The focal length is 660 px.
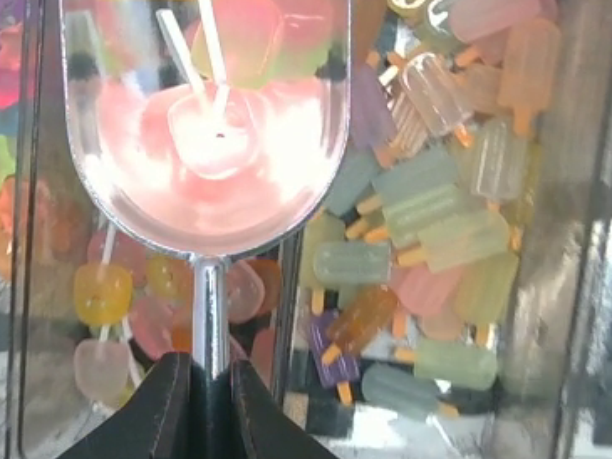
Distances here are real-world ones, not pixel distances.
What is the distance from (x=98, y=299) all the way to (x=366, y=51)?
12.6 cm

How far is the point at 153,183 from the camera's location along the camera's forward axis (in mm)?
128

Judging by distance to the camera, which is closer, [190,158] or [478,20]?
[190,158]

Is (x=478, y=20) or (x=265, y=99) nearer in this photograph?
(x=265, y=99)

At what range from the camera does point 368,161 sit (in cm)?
23.2

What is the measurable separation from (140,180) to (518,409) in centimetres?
17.7

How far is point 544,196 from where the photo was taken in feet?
0.794

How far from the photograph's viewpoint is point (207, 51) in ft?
0.415

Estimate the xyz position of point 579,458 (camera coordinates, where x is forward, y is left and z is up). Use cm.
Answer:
(24.6, -9.8, -8.3)

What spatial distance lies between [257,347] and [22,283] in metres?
0.092

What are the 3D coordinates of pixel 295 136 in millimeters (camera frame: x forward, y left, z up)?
(133, 2, 18)

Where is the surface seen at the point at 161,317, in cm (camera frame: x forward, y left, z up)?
(23.2, 5.2, -3.2)

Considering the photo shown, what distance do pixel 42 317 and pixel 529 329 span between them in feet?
0.585

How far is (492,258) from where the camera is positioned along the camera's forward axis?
0.233 m

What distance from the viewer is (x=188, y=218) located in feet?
0.420

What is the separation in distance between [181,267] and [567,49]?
0.495 ft

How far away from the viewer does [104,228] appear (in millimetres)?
234

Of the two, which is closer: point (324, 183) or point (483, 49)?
point (324, 183)

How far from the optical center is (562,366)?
0.243 m

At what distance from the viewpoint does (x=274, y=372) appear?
23.9 cm

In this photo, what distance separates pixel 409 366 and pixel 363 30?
0.389 ft
